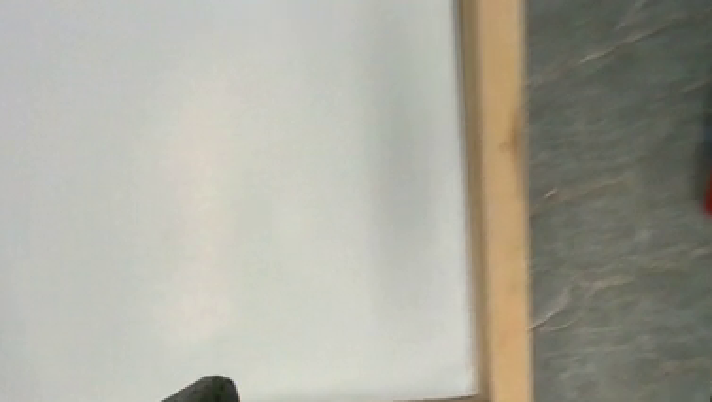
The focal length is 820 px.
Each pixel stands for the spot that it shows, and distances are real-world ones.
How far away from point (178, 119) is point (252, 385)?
10.6 cm

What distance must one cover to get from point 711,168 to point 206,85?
193 mm

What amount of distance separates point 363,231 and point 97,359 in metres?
0.115

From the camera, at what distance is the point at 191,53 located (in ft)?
1.018

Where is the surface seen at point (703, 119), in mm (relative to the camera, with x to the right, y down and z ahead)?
(134, -32, 305)

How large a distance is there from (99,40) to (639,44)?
19.5 cm

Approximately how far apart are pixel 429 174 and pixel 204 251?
90 mm

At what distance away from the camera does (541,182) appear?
0.311m

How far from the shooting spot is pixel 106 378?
33.0 centimetres

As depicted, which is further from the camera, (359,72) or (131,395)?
(131,395)

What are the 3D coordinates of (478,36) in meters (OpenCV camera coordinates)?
(0.044, -0.057, 0.290)

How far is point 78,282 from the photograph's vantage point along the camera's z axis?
325 millimetres

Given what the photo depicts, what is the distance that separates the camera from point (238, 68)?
12.22 inches

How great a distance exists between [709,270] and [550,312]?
2.64 inches

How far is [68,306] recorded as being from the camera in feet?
1.072

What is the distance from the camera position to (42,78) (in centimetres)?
31.4

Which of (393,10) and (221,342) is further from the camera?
(221,342)

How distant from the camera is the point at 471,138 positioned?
1.001 ft

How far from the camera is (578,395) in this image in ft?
1.064

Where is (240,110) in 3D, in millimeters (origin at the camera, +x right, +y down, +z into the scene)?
(-40, -32, 313)
